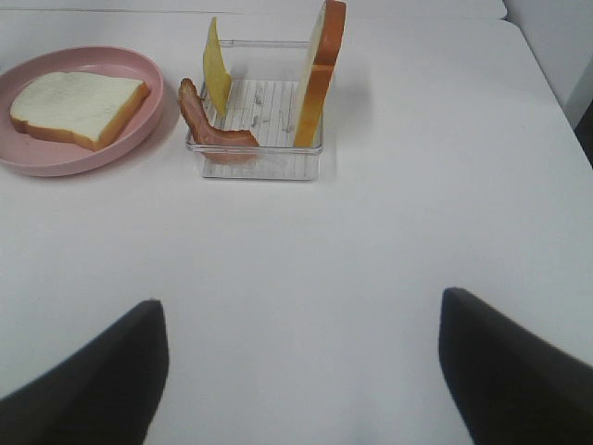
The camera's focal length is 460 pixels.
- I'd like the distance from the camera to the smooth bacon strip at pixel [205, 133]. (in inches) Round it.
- Roughly 18 in from the viewpoint.
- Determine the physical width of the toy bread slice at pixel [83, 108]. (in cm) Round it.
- My estimate is 13 cm.
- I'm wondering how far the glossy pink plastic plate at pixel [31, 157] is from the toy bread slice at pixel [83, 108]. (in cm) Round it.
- About 7 cm, straight-line.
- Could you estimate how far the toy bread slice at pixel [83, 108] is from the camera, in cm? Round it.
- Estimated at 50 cm.
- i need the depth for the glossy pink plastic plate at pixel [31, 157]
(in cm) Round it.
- Roughly 49 cm.
